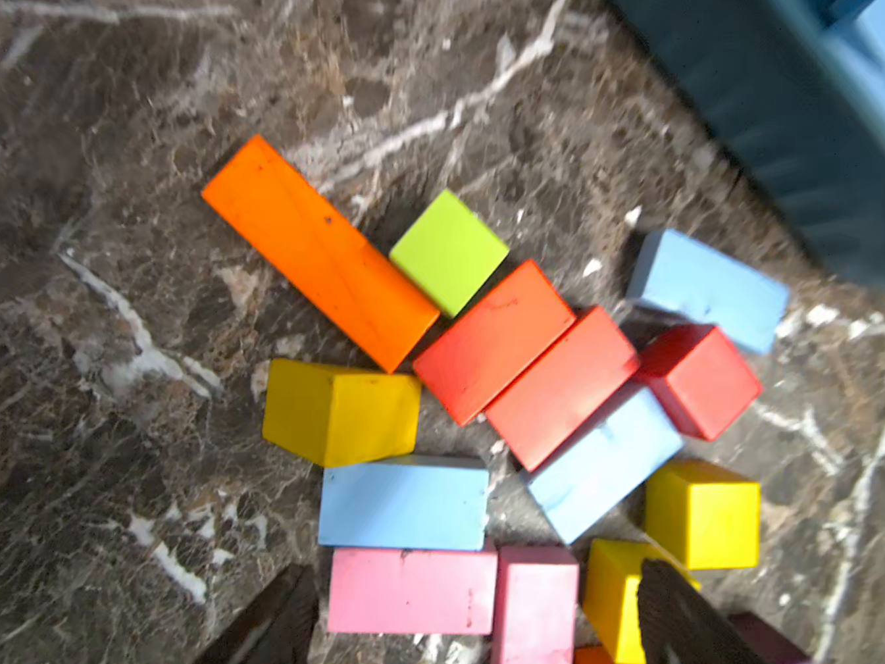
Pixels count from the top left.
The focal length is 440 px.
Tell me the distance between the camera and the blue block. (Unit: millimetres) 160 millimeters
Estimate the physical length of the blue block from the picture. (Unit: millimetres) 59 millimeters
